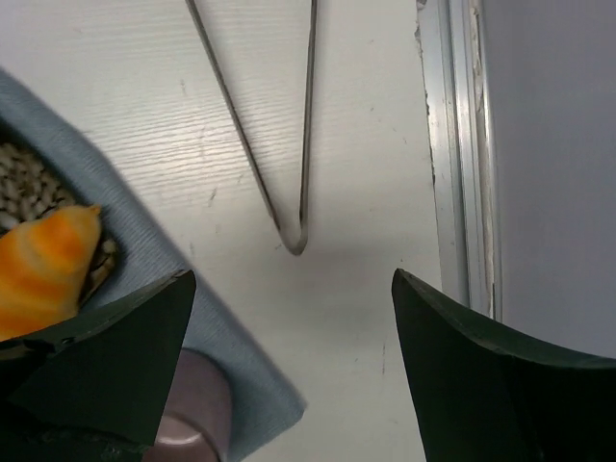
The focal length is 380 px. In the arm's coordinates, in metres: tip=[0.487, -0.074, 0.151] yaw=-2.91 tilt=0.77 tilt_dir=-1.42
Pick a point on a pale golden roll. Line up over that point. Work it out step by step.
Pale golden roll: pixel (45, 252)
Where the gripper would land: (285, 236)
Error right in the image ≈ -0.140 m
Error up in the image ≈ -0.002 m
Image right, in the arm's axes = (cos(yaw), sin(yaw)) = (cos(-2.91), sin(-2.91)) = (-0.973, -0.230)
Image up, in the arm's axes = (-sin(yaw), cos(yaw)) = (0.230, -0.973)
Move = error right × image right + error up × image up = -0.140 × (-0.973, -0.230) + (-0.002) × (0.230, -0.973) = (0.136, 0.034) m
Target = tip + move = (0.487, -0.074) + (0.136, 0.034) = (0.623, -0.040) m
Distance to move = √(0.136² + 0.034²) = 0.140 m
Already lined up (within 0.02 m)? 0.140 ≥ 0.02, so no
